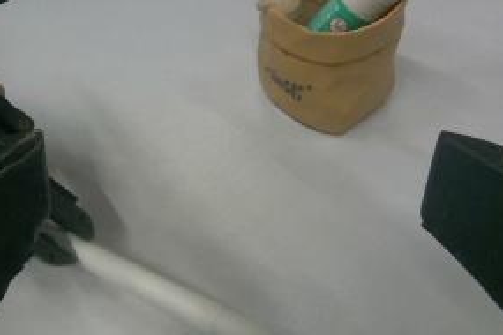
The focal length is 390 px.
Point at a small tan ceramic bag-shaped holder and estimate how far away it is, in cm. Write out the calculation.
Pixel: (323, 69)
Endpoints: (260, 34), (392, 57)
Size in the image = sqrt((392 - 260)**2 + (57 - 34)**2) = 134 px
Real size ~ 7.3 cm
Depth = focal length * real size / size in the image = 390 * 7.3 / 134 = 21.2 cm
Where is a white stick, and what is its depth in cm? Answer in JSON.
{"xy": [195, 309], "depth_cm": 15.9}
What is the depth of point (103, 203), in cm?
24.2
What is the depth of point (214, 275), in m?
0.195
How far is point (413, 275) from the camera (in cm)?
17.4
